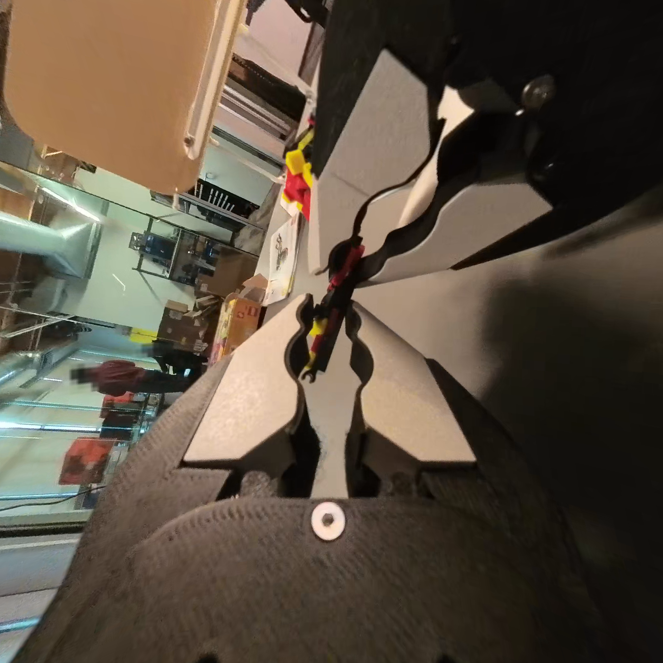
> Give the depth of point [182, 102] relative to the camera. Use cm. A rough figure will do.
From where the picture was taken, point [182, 102] is about 37 centimetres away.
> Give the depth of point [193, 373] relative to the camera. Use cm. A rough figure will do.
From where the picture was taken, point [193, 373] is about 395 centimetres away.
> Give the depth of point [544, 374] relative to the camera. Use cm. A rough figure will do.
From where the picture was taken, point [544, 374] is about 11 centimetres away.
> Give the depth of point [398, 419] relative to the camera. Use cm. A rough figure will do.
From where the picture was taken, point [398, 419] is about 7 centimetres away.
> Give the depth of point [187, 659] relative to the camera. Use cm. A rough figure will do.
From where the picture was taken, point [187, 659] is about 4 centimetres away.
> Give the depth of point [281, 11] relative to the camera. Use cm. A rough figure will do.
From where the picture was taken, point [281, 11] is about 358 centimetres away.
